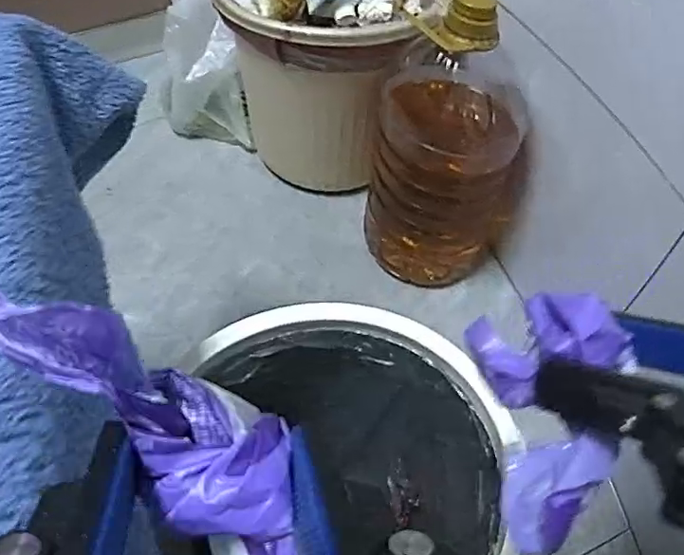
(1) Say which is more distant from the camera: pixel (683, 98) or pixel (39, 481). Answer in JSON.
Solution: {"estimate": "pixel (683, 98)"}
(2) Estimate the distance that separates pixel (39, 481) and pixel (646, 24). (Unit: cm) Answer in JSON.
Solution: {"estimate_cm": 49.5}
(3) How much farther away does pixel (240, 285) sit than pixel (646, 24) (cm)? Answer in JSON.
Solution: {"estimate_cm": 31.3}
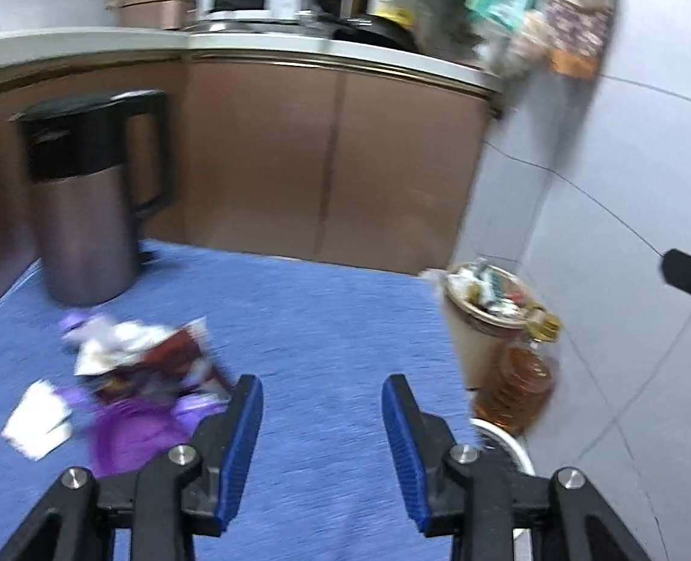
(4) Say which is more distant from the camera: pixel (412, 259) or pixel (23, 204). Answer in JSON.
Solution: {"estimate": "pixel (412, 259)"}
(5) Estimate the distance that separates pixel (399, 194) and pixel (204, 150). (Unit: cm) Answer in JSON.
Solution: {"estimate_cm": 61.3}
